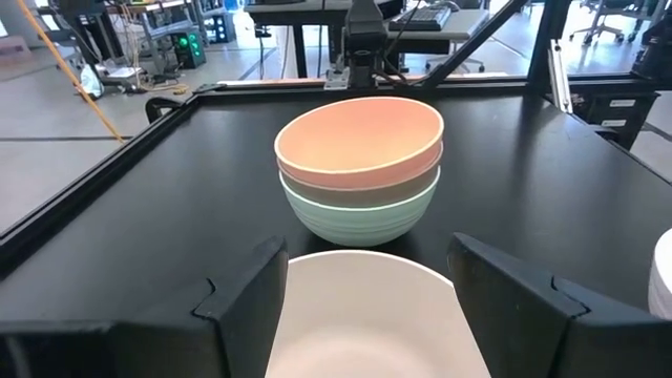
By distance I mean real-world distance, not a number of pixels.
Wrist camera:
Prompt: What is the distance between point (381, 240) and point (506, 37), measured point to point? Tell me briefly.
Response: Roughly 4452 millimeters.

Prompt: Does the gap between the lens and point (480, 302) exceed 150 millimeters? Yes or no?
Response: no

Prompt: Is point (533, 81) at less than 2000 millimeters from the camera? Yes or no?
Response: yes

